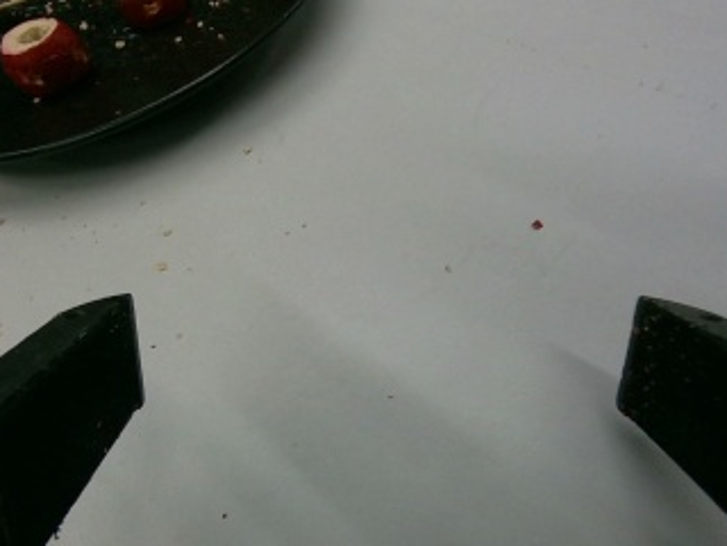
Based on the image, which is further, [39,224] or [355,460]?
[39,224]

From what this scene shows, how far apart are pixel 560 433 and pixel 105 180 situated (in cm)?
16.3

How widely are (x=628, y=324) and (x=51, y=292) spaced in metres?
0.159

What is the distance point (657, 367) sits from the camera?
0.258 ft

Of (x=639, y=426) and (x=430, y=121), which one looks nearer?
(x=639, y=426)

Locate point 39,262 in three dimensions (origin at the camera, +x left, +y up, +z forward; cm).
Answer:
(10.6, 0.3, 15.4)

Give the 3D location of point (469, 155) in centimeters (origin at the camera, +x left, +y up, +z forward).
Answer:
(-3.1, 3.5, 15.0)

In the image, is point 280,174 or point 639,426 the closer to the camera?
point 639,426

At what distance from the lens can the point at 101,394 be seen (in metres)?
0.072

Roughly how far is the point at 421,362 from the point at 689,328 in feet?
0.185

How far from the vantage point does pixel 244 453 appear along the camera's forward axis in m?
0.111

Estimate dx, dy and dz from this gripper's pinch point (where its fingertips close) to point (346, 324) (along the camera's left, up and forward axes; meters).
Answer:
(0.006, -0.007, 0.013)

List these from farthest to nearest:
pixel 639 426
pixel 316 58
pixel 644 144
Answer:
pixel 316 58, pixel 644 144, pixel 639 426

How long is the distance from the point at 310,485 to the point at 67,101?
0.171m

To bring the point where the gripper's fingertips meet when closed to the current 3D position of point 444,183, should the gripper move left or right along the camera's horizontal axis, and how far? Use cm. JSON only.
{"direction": "right", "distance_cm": 2.2}

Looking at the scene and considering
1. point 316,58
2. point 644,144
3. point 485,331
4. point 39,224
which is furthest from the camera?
point 316,58

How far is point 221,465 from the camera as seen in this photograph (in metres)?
0.110

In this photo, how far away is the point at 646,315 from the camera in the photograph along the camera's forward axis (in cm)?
8.1

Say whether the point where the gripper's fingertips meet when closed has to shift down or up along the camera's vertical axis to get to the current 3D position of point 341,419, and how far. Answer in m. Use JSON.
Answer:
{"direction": "down", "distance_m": 0.027}

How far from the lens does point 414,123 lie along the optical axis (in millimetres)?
161

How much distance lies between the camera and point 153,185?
0.166 m

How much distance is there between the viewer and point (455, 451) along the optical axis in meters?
0.105

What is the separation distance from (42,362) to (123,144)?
0.468ft

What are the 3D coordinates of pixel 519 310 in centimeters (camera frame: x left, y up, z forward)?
(-3.7, -0.9, 12.0)

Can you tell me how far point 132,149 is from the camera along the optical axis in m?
0.179

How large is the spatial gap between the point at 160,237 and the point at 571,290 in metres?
0.119

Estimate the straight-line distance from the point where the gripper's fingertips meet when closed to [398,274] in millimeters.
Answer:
21
